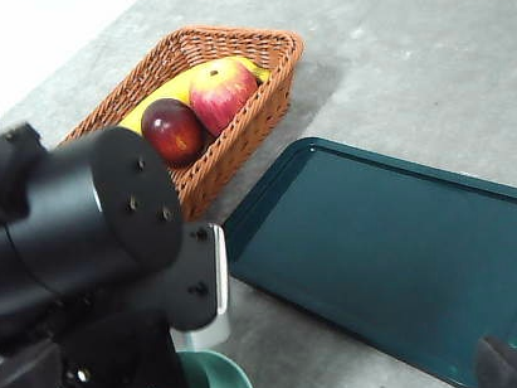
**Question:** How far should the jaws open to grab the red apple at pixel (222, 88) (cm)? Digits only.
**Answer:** 6.5

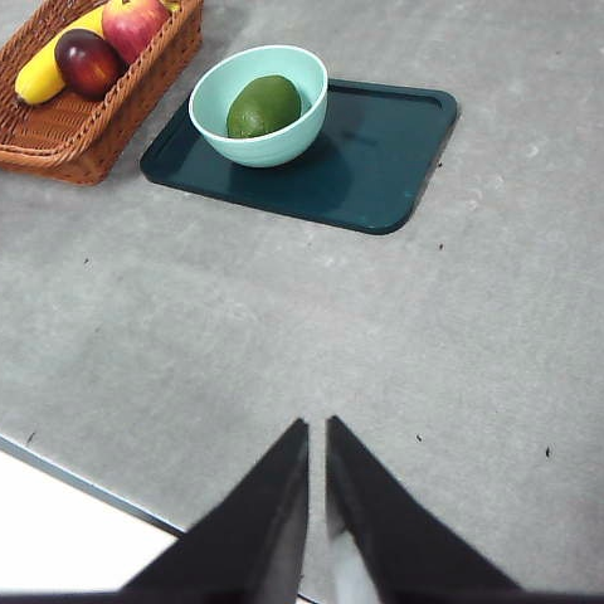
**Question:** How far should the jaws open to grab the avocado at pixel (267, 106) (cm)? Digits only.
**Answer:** 6.1

